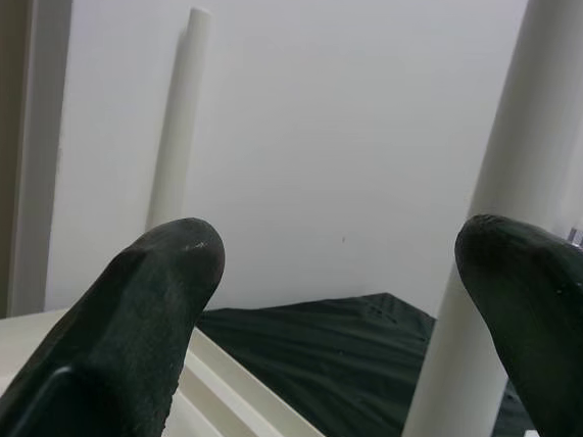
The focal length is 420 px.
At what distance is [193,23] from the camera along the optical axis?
455 millimetres

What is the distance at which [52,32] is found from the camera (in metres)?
0.415

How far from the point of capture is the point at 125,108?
0.460 meters

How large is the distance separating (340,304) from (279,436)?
0.422 metres

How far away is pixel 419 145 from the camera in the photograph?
81.1 centimetres

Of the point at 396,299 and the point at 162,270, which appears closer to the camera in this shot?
the point at 162,270

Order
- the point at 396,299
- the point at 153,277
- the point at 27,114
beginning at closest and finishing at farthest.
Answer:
the point at 153,277 < the point at 27,114 < the point at 396,299

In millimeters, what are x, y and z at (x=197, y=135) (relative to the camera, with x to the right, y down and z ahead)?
(-119, -107, 515)

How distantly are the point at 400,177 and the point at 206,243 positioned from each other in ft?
2.507

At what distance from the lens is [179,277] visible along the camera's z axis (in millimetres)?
75

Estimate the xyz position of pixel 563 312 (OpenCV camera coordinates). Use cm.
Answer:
(4.2, 1.5, 6.2)

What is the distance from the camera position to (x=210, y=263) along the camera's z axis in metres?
0.091

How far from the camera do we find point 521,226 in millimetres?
82

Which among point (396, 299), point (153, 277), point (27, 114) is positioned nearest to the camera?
point (153, 277)

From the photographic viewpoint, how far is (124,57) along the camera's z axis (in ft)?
1.443

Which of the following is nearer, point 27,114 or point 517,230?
point 517,230

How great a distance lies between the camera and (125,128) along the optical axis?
0.468 metres

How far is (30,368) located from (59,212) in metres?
0.464

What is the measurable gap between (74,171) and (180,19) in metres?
0.208

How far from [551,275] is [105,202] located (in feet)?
1.625

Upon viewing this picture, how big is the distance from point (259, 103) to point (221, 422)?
390mm

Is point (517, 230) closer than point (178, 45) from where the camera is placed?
Yes

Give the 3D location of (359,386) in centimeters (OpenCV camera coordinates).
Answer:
(9.0, 22.1, 54.0)
